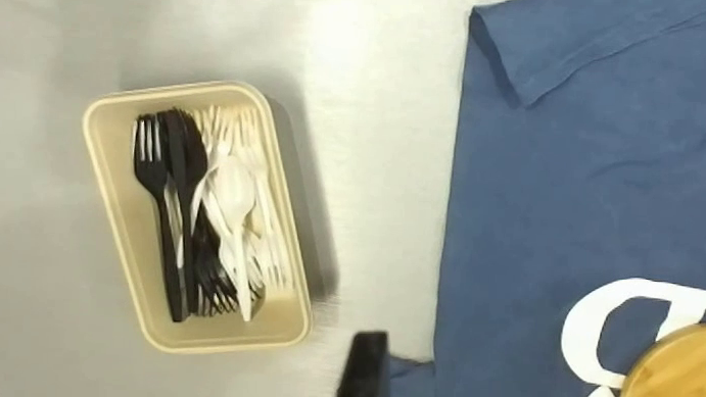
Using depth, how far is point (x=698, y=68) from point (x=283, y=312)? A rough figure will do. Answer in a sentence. Taking depth into account, point (x=698, y=68) and point (x=283, y=312) are 39cm apart.
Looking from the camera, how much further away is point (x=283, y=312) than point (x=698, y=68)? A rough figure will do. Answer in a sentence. The extra depth of point (x=283, y=312) over point (x=698, y=68) is 12cm.
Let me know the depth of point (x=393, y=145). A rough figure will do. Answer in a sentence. By my estimate, point (x=393, y=145) is 61cm from the camera.
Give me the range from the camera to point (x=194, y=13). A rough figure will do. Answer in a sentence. The distance between the lens and point (x=194, y=13) is 61cm.
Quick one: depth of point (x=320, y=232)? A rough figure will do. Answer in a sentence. From the viewpoint of this photo, point (x=320, y=232) is 65cm away.
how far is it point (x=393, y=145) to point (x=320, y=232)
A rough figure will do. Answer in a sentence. The 3D distance between point (x=393, y=145) and point (x=320, y=232) comes to 10cm.
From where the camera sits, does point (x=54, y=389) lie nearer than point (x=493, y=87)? No.
